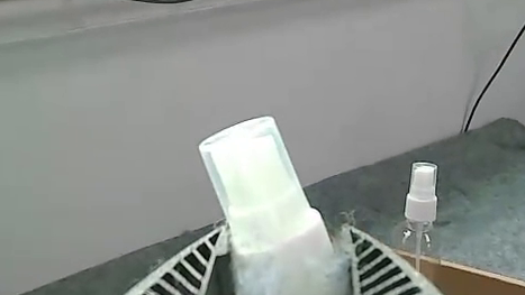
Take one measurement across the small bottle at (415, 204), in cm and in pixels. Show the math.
Actual span ~ 7.4 cm
Edge pixels: (412, 254), (418, 161)
Span in the image = sqrt((418 - 412)**2 + (254 - 161)**2) = 93 px
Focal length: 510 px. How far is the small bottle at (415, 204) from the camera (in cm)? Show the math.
Depth = focal length * actual span / span in the image = 510 * 7.4 / 93 = 40.6 cm
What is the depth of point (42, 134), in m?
0.419
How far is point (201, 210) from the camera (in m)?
0.536
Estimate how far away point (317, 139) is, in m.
0.580
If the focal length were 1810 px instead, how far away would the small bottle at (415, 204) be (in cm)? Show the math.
Depth = focal length * actual span / span in the image = 1810 * 7.4 / 93 = 144.0 cm
